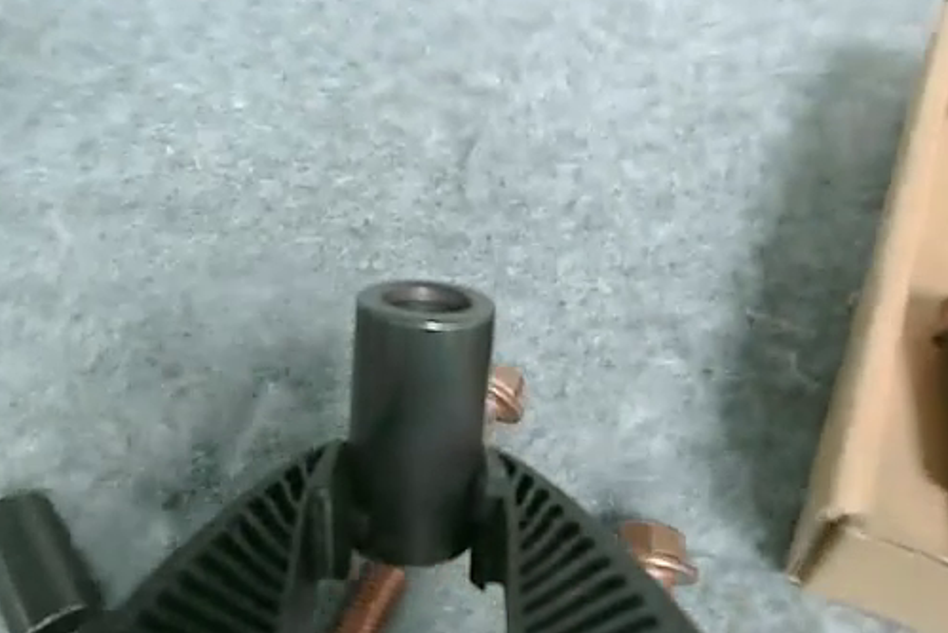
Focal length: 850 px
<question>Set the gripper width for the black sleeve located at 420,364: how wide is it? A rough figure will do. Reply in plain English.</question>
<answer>The black sleeve located at 420,364 is approximately 2 centimetres in width.</answer>
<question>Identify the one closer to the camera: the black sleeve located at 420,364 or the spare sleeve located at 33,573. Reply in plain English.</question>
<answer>For the black sleeve located at 420,364 versus the spare sleeve located at 33,573, closer to the camera is the black sleeve.</answer>
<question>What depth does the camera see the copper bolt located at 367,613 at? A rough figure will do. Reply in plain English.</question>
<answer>The camera sees the copper bolt located at 367,613 at a depth of 18 centimetres.</answer>
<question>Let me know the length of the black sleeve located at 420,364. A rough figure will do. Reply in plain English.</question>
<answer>Taking its longest dimension, the black sleeve located at 420,364 measures about 4 centimetres.</answer>
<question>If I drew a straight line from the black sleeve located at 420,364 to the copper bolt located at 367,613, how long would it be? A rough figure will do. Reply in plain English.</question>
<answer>The 3D distance between the black sleeve located at 420,364 and the copper bolt located at 367,613 comes to 9 centimetres.</answer>
